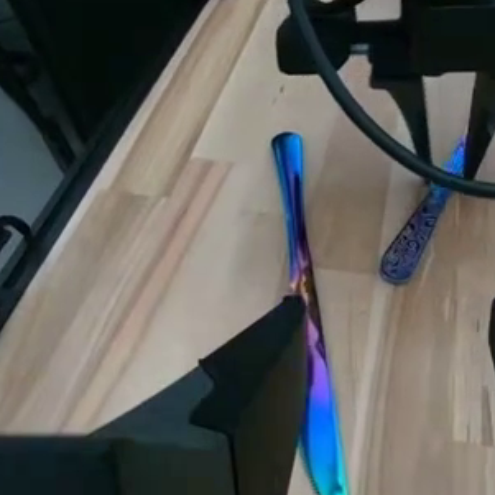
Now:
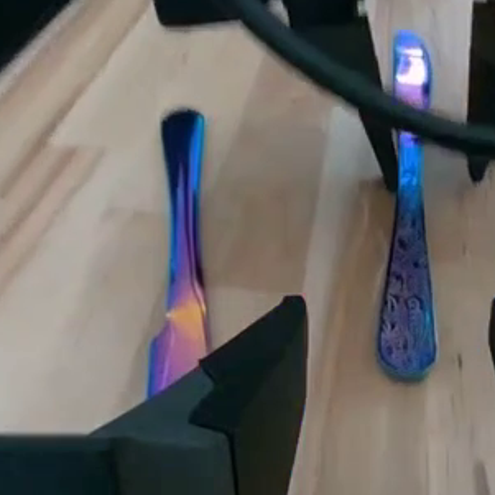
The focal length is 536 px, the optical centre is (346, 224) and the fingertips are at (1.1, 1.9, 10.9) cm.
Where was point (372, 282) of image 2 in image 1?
[423, 268]
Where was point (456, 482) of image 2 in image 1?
[470, 395]
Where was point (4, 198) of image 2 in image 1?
[168, 197]
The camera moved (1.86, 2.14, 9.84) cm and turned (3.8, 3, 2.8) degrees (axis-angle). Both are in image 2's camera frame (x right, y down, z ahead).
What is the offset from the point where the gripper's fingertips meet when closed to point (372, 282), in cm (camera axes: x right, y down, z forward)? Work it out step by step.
Match in image 1: (423, 268)
Lens distortion: small
Corrected for the turn = (423, 268) rotated by (-3.8, -3, -2.8) degrees = (398, 300)
Disparity in x = 398 - 372 = 26 px
Pixels from centre = 398 - 346 = 52 px
Depth = (focal length * move right - pixels from centre * move ahead) / disparity = (536 * 1.86 - 52 * 9.84) / 26 = (996.96 - 511.68) / 26 = 485.28 / 26 = 18.7 cm
Right of the camera = (x - centre x) * depth / focal length = (372 - 346) * 18.7 / 536 = 0.9 cm
Down from the camera = (y - centre y) * depth / focal length = (282 - 224) * 18.7 / 536 = 2.0 cm
Offset = (right, down, depth) - fingertips = (0.9, 2.0, 18.7) - (1.1, 1.9, 10.9) = (-0.2, 0.1, 7.8) cm
Between the fingers? no
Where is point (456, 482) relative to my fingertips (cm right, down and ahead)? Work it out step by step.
Match in image 1: (470, 395)
Lens distortion: small
Corrected for the turn = (470, 395) rotated by (-3.8, -3, -2.8) degrees = (452, 427)
Disparity in y = 427 - 482 = -55 px
Pixels from centre = 427 - 224 = 203 px
Depth = (focal length * move down - pixels from centre * move ahead) / disparity = (536 * 2.14 - 203 * 9.84) / (-55) = (1147.04 - 1997.52) / (-55) = -850.48 / (-55) = 15.5 cm
Right of the camera = (x - centre x) * depth / focal length = (456 - 346) * 15.5 / 536 = 3.2 cm
Down from the camera = (y - centre y) * depth / focal length = (482 - 224) * 15.5 / 536 = 7.5 cm
Offset = (right, down, depth) - fingertips = (3.2, 7.5, 15.5) - (1.1, 1.9, 10.9) = (2.1, 5.6, 4.6) cm
Between the fingers? no
